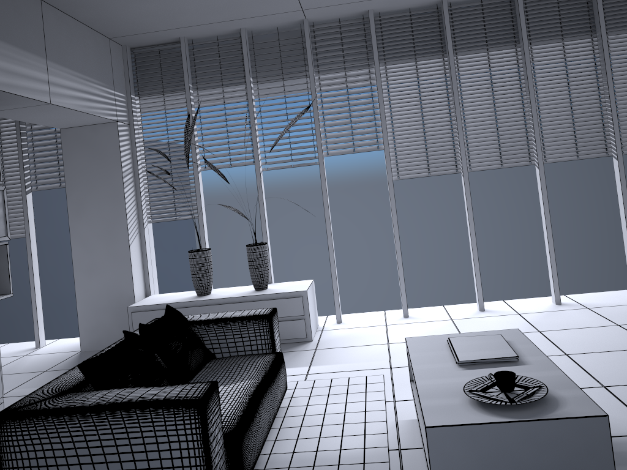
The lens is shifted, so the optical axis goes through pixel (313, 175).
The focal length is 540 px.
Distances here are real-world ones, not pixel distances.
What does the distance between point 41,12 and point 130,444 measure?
3.47 m

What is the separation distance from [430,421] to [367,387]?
1549 mm

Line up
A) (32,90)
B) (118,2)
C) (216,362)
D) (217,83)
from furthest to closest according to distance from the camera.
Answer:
(217,83) > (118,2) > (32,90) > (216,362)

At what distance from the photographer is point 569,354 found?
12.2ft

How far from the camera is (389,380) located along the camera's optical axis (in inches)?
142

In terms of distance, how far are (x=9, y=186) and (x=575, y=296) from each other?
6041 millimetres

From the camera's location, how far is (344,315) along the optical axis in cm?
563

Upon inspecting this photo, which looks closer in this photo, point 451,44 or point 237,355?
point 237,355

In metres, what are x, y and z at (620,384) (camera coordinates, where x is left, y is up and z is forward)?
(-1.78, -1.21, 3.12)

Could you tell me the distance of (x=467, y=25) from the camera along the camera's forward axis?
5.38 meters

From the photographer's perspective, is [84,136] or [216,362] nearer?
[216,362]

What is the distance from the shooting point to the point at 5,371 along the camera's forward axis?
4.91 metres

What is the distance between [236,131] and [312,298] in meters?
1.88

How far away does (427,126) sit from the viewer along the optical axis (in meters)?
5.40

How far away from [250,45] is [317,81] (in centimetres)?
89

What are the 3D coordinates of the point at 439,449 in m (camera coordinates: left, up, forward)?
(-0.46, -1.01, 1.99)

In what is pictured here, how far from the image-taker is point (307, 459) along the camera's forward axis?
8.65 feet

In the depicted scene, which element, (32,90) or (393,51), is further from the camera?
(393,51)

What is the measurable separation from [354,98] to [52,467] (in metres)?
4.13

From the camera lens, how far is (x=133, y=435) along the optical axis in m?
2.11

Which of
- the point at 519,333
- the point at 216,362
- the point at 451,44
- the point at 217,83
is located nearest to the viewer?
the point at 519,333

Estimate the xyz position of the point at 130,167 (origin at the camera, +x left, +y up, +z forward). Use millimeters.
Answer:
(1869, 78, 5520)

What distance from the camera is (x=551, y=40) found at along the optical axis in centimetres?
530
